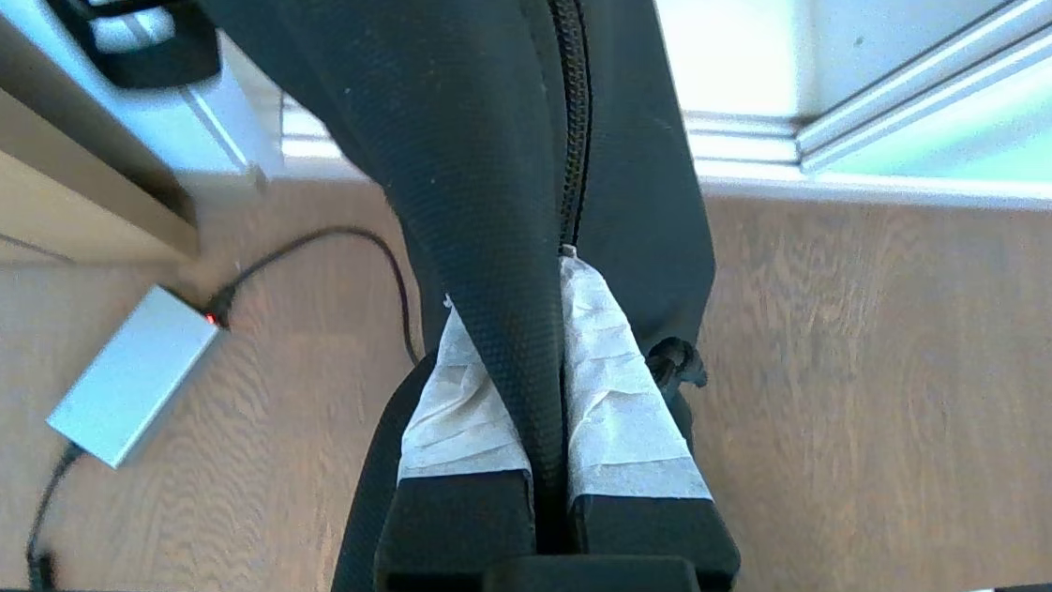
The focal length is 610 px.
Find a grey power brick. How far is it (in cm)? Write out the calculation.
Position in the image: (132, 377)
Edges: (80, 448), (187, 303)
Span in the image = √((187 − 80)² + (448 − 303)²) = 180 px
Actual span ≈ 21.8 cm
Depth = focal length × actual span ÷ span in the image = 610 × 21.8 ÷ 180 = 73.9 cm
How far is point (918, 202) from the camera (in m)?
1.004
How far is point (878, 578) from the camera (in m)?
0.926
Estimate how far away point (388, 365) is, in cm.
87.0
